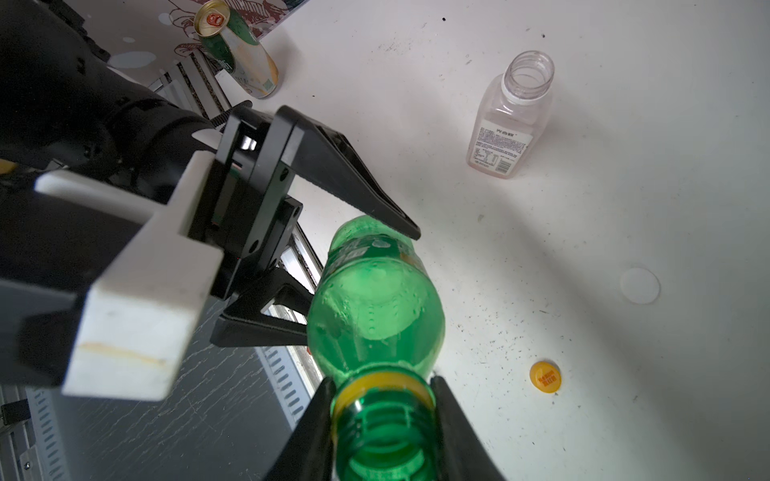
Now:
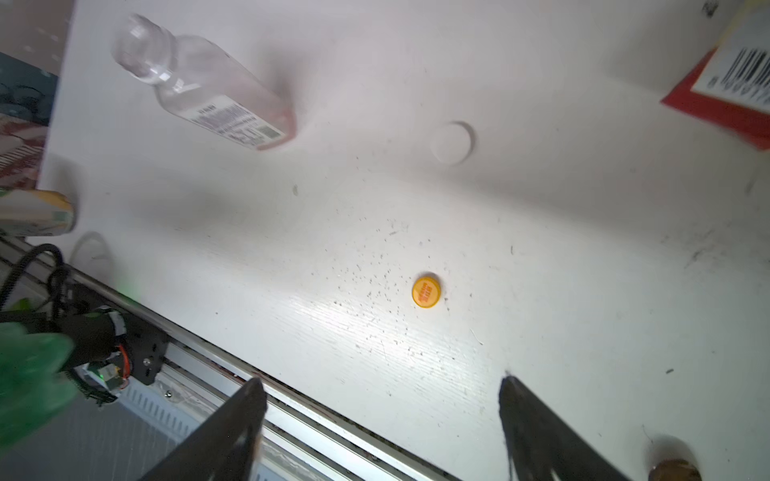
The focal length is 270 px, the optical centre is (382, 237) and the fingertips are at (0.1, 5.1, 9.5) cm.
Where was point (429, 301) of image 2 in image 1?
[547, 387]
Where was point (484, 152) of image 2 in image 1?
[657, 309]
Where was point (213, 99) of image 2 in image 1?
[521, 133]
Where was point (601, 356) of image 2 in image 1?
out of view
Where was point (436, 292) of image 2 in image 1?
[557, 385]
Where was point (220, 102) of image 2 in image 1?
[521, 137]
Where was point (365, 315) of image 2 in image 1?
[478, 354]
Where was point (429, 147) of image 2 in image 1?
[619, 275]
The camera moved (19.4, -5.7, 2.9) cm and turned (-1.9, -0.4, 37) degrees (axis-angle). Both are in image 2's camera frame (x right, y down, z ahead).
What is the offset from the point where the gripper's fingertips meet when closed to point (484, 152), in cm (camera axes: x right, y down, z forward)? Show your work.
Same point in image 1: (657, 309)
Lens distortion: small
Without the rotation = (657, 309) rotated by (1.9, 0.4, -37) degrees = (647, 119)
Disparity in x = 647 - 484 = 163 px
Pixels from centre = 647 - 382 = 265 px
Depth = (focal length * move right - pixels from centre * move ahead) / disparity = (270 * 19.4 - 265 * 2.9) / 163 = (5238 - 768.5) / 163 = 4469.5 / 163 = 27.4 cm
Right of the camera ≈ 10.3 cm
Down from the camera ≈ -8.0 cm
From the fingertips = (right, down, depth) - fingertips = (10.3, -8.0, 27.4) - (0.1, 5.1, 9.5) = (10.2, -13.1, 17.9) cm
Between the fingers? no
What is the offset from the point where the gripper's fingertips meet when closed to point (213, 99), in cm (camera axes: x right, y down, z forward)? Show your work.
Same point in image 1: (521, 133)
Lens distortion: small
Without the rotation = (521, 133) rotated by (1.9, 0.4, -37) degrees = (430, 58)
Disparity in x = 430 - 213 = 217 px
Pixels from centre = 430 - 382 = 48 px
Depth = (focal length * move right - pixels from centre * move ahead) / disparity = (270 * 19.4 - 48 * 2.9) / 217 = (5238 - 139.2) / 217 = 5098.8 / 217 = 23.5 cm
Right of the camera ≈ -14.7 cm
Down from the camera ≈ -11.2 cm
From the fingertips = (right, down, depth) - fingertips = (-14.7, -11.2, 23.5) - (0.1, 5.1, 9.5) = (-14.8, -16.3, 14.0) cm
Between the fingers? no
